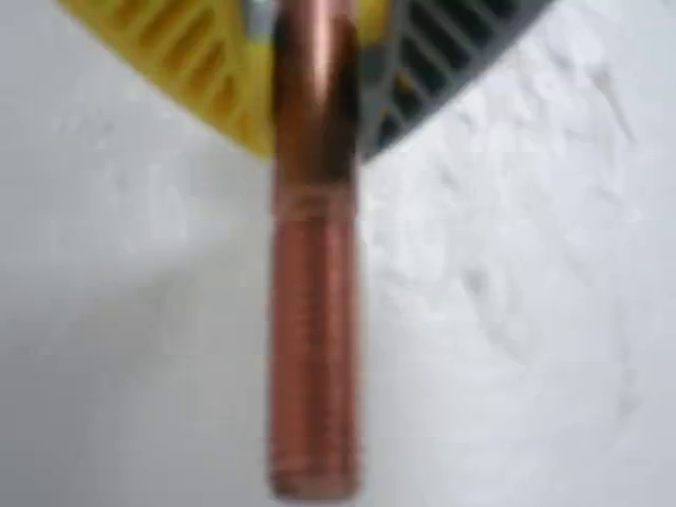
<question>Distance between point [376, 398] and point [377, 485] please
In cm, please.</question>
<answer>approximately 3.3 cm</answer>
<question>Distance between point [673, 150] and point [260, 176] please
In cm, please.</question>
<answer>approximately 10.8 cm</answer>
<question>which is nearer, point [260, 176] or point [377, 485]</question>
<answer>point [260, 176]</answer>
